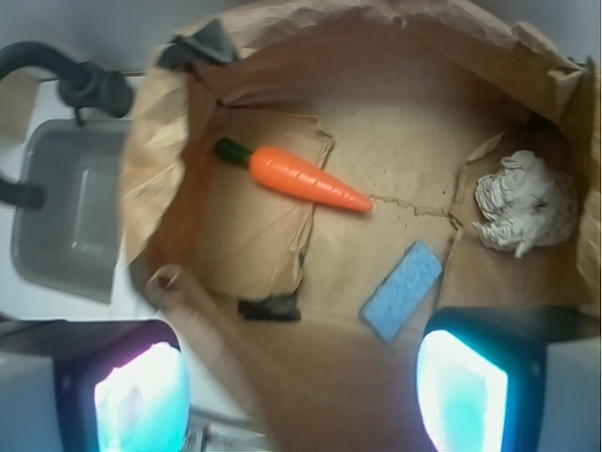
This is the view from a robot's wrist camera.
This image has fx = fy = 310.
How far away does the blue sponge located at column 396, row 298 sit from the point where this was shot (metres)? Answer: roughly 0.207 m
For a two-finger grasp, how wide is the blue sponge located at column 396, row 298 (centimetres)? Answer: roughly 2.6 cm
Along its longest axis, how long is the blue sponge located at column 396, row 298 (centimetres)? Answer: roughly 6.4 cm
